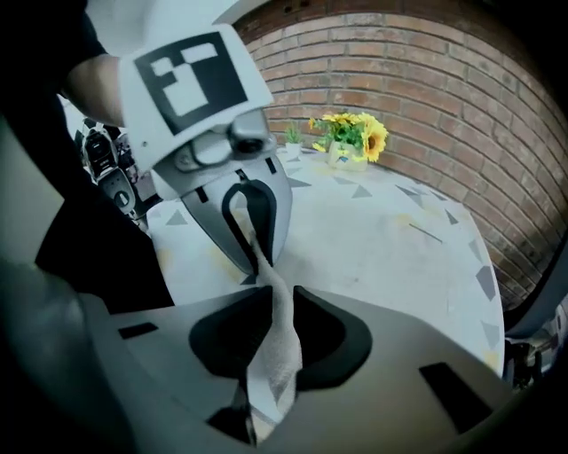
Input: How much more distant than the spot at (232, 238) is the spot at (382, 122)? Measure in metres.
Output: 0.194 meters.
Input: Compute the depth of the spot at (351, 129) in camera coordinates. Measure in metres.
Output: 0.280 meters.
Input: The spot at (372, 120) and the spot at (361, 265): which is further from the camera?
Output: The spot at (372, 120).
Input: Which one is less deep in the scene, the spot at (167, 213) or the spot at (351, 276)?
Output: The spot at (351, 276).
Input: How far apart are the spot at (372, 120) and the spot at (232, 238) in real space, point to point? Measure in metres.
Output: 0.455 meters.
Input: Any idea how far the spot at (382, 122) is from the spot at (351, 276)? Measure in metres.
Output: 0.470 meters.
